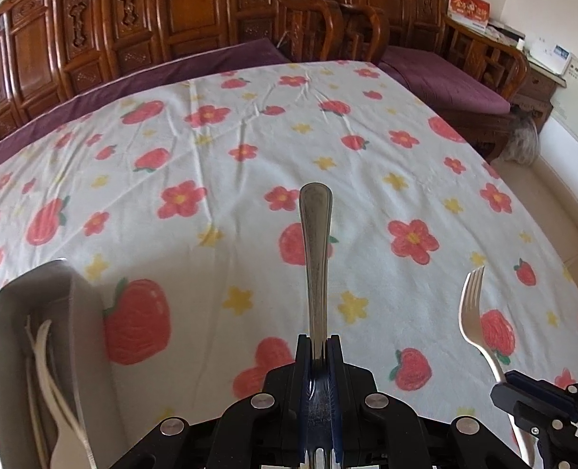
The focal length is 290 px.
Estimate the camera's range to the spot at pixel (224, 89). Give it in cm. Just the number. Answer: 46.9
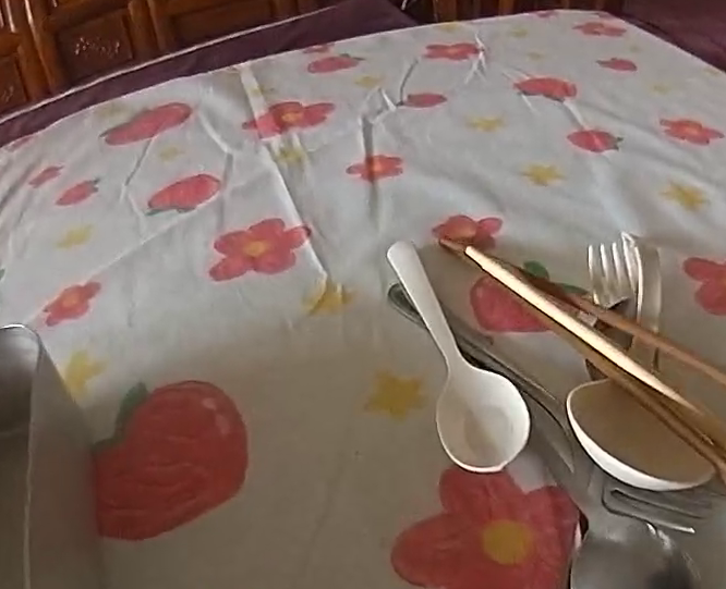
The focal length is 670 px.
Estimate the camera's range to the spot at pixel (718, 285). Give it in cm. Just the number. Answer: 29.1
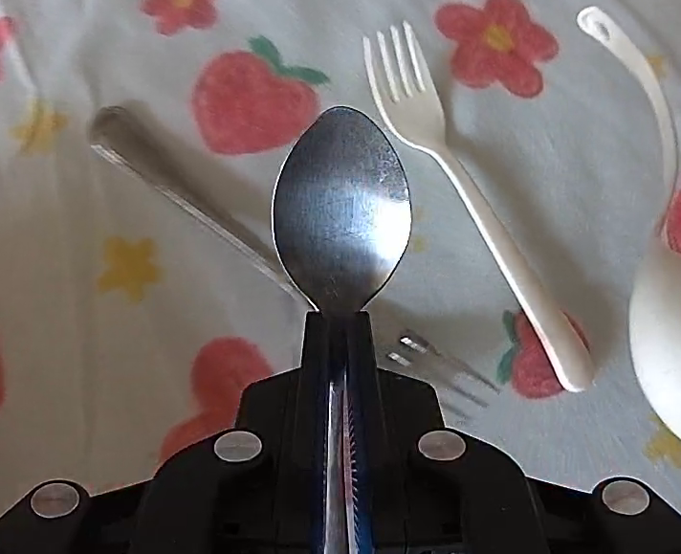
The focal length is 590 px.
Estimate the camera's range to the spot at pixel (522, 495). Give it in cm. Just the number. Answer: 7.3
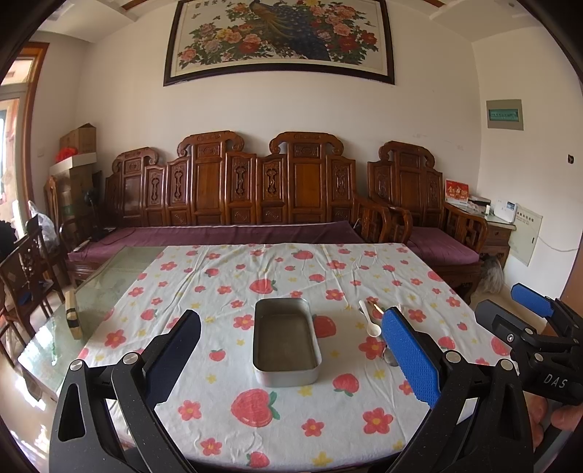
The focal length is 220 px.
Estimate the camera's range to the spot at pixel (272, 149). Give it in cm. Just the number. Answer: 145.5
